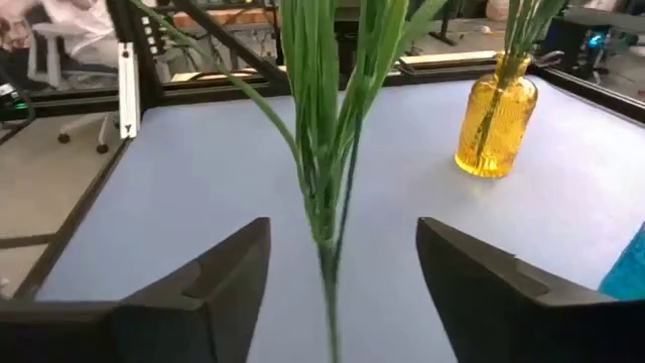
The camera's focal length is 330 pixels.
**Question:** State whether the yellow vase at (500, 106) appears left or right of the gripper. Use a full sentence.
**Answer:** Measured against the claw, the yellow vase at (500, 106) lies right.

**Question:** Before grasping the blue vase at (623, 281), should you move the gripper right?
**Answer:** Yes

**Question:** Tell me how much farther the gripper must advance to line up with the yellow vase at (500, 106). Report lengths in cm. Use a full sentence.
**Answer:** The along-axis distance from the fingertips to the yellow vase at (500, 106) works out to 24.6 cm.

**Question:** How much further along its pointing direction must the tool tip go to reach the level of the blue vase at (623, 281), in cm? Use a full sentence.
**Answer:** In the pointing direction, the distance still to close between the jaws and the blue vase at (623, 281) is 6.4 cm.

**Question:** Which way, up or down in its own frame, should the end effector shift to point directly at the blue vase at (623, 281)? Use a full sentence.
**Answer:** To aim directly at the blue vase at (623, 281), the end effector must shift, in its own frame, down.

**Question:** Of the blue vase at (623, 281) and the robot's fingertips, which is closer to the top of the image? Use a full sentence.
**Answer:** The robot's fingertips are closer to the top edge than the blue vase at (623, 281).

